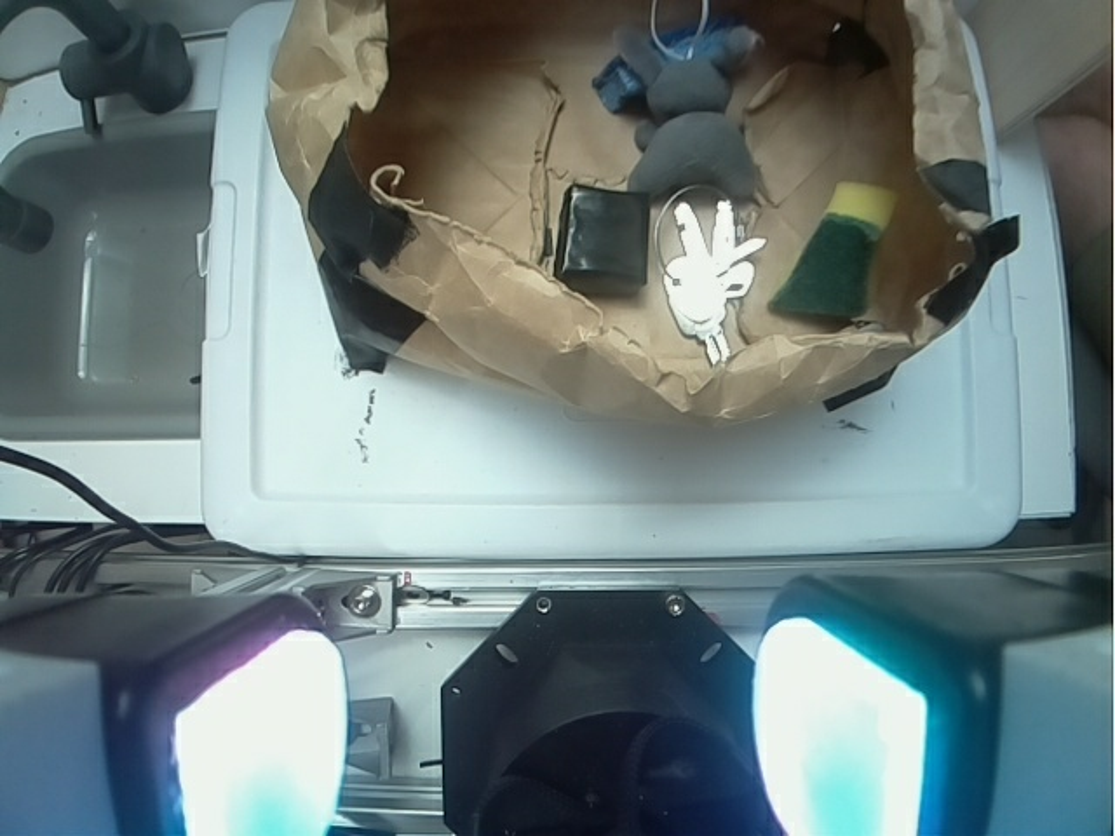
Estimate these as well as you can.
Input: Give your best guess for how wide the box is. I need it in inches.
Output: 1.7 in wide.
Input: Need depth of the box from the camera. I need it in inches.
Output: Close to 10.5 in.
